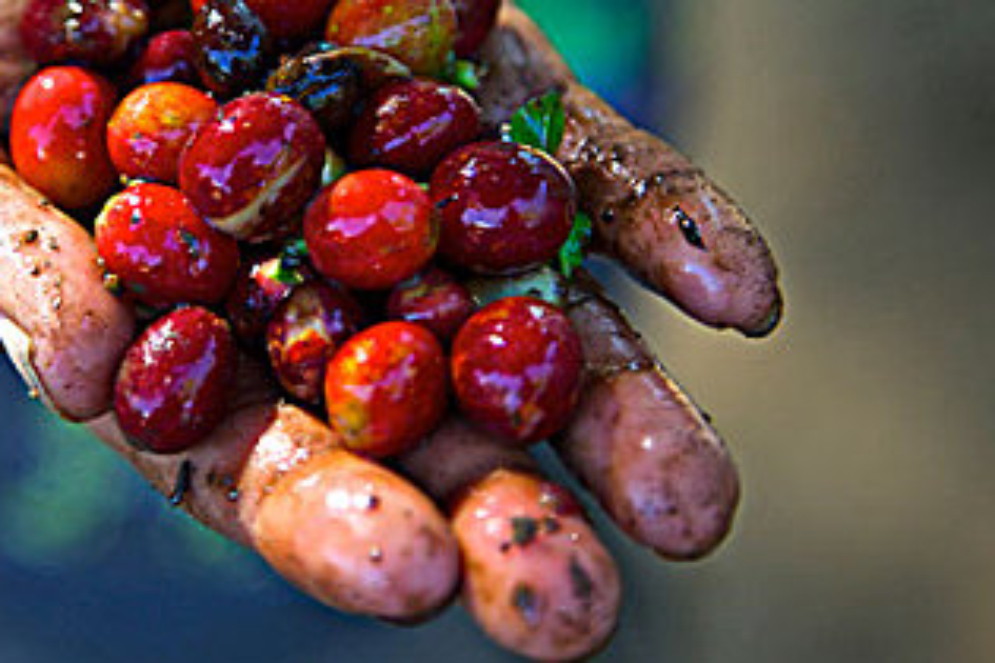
Input: Tell me if point (990,317) is beyond 0.1 m from the camera.
Output: Yes.
Input: Is point (863,569) or point (238,617) the nearer one?
Output: Point (863,569).
Input: Tell me the distance from the viewpoint to the coffee cherry at (254,168). Roughly is fine.
Output: Around 0.22 m.
